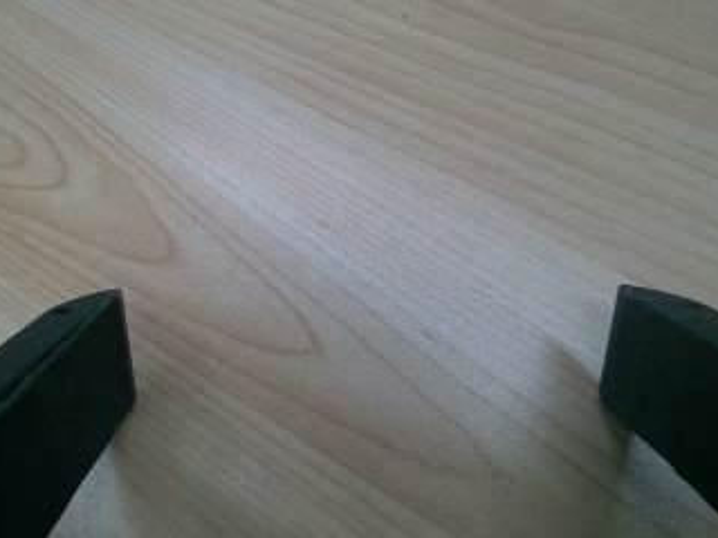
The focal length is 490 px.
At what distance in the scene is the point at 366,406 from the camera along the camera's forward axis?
0.320 feet

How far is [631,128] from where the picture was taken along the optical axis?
136 millimetres

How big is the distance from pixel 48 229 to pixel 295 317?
0.207 ft

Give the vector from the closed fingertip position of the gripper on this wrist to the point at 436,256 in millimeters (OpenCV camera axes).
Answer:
(18, -9, 1)

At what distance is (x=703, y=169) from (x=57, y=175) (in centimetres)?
16.4

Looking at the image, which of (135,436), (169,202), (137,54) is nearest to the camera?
(135,436)

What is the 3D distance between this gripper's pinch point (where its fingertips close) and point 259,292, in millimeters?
23

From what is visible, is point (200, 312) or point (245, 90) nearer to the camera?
point (200, 312)

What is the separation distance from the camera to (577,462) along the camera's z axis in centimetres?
9.6

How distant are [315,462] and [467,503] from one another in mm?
29

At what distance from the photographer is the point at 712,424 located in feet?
0.224

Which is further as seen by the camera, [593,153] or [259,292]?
[593,153]

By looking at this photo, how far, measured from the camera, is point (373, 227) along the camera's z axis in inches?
4.57

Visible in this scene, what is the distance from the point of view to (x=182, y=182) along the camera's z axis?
11.8 centimetres

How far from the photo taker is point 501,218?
0.394 feet

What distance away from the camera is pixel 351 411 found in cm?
9.7

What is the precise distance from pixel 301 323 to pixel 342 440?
0.025 meters

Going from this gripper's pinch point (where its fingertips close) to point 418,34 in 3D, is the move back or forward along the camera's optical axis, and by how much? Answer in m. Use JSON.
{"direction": "forward", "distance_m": 0.035}

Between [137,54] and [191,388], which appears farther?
[137,54]

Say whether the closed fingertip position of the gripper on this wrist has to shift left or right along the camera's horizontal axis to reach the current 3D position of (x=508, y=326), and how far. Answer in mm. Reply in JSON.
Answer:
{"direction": "right", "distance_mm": 32}

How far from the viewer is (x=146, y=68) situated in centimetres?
13.5

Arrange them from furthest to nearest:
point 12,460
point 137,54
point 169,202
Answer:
point 137,54
point 169,202
point 12,460

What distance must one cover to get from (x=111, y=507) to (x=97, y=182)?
0.075 metres

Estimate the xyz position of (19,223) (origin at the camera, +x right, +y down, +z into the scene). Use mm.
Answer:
(-81, -11, 110)

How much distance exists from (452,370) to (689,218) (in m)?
0.073

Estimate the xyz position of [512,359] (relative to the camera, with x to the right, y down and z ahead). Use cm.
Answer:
(3.2, 1.9, 10.4)

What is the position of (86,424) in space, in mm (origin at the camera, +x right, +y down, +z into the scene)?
(-39, 23, 67)
